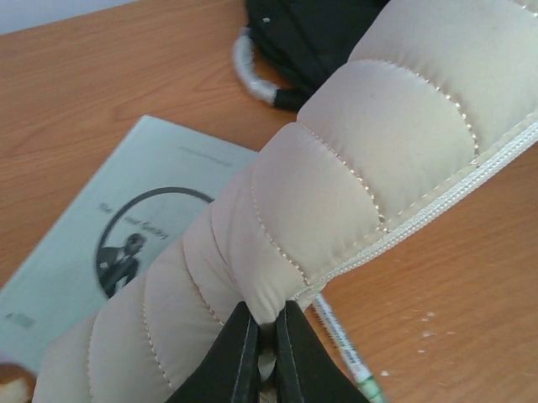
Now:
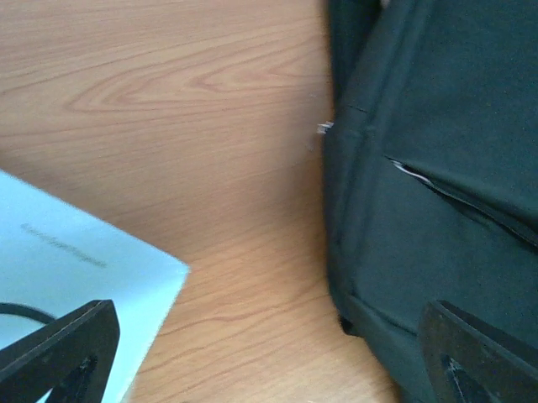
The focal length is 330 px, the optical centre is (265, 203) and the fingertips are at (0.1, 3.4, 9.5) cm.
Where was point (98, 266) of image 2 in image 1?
[227, 166]
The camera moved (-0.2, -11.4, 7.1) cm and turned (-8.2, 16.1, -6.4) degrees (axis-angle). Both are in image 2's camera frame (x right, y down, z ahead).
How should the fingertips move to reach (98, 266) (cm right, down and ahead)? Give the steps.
In image 1: (227, 166)
Lens distortion: small
With the camera's turn undone = (227, 166) rotated by (8.2, -16.1, 6.4) degrees = (132, 102)
Shift in y = 102 - 266 = -164 px
Pixels from centre = 102 - 203 = -101 px
Depth = (focal length * move down - pixels from centre * move ahead) / shift = (330 * (-11.4) - (-101) * 7.1) / (-164) = (-3762 - (-717.1)) / (-164) = -3044.9 / (-164) = 18.6 cm
Right of the camera ~ -9.6 cm
Down from the camera ~ 3.6 cm
Offset = (right, down, depth) - fingertips = (-9.6, 3.6, 18.6) - (0.1, 3.4, 9.5) = (-9.7, 0.2, 9.1) cm
Between the fingers? no
